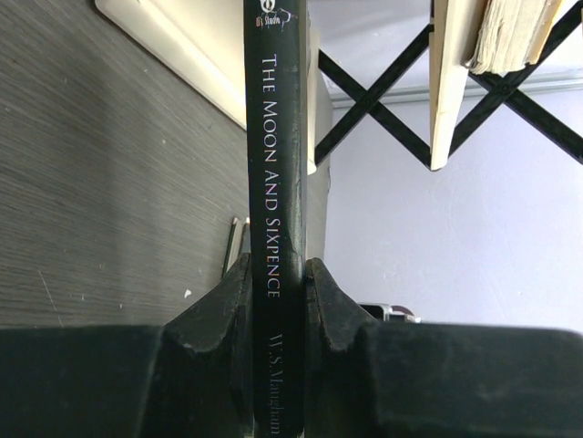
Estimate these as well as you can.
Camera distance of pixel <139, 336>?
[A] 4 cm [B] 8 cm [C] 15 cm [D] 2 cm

[A]

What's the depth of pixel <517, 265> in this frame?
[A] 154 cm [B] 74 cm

[B]

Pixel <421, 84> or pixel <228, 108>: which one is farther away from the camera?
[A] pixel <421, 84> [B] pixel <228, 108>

[A]

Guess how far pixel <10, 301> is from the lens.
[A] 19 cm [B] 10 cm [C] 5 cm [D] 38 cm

[A]

